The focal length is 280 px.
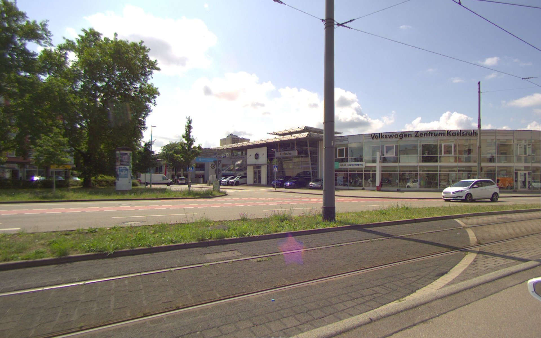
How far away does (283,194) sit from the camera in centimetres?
2403

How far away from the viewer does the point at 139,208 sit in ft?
43.1

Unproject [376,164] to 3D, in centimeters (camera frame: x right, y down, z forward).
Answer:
(1293, -80, 3436)

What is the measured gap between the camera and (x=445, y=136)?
1363 inches

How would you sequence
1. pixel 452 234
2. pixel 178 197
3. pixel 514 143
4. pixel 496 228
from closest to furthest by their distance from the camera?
pixel 452 234 → pixel 496 228 → pixel 178 197 → pixel 514 143

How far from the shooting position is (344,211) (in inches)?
419

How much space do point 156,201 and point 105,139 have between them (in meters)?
26.3

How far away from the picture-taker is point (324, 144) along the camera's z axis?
8.63 metres

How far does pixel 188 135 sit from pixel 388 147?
29.1 metres

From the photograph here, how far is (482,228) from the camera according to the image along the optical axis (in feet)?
26.4

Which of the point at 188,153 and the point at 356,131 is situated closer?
the point at 188,153

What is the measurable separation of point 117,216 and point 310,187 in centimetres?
2762

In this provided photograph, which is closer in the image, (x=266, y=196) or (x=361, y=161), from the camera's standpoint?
(x=266, y=196)

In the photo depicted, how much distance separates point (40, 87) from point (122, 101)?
22.9ft

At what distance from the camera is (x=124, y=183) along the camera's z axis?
86.4 feet

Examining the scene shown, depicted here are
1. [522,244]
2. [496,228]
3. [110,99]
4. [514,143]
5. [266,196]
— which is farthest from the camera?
[514,143]

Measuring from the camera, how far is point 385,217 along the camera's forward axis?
29.3 feet

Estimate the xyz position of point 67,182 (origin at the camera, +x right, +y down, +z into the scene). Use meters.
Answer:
(-26.13, 1.39, 35.31)

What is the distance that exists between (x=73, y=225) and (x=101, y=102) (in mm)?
28495

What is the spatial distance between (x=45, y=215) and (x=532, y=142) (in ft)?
159

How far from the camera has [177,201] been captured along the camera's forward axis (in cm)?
1680

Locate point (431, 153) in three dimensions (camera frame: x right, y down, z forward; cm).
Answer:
(2277, -238, 3977)
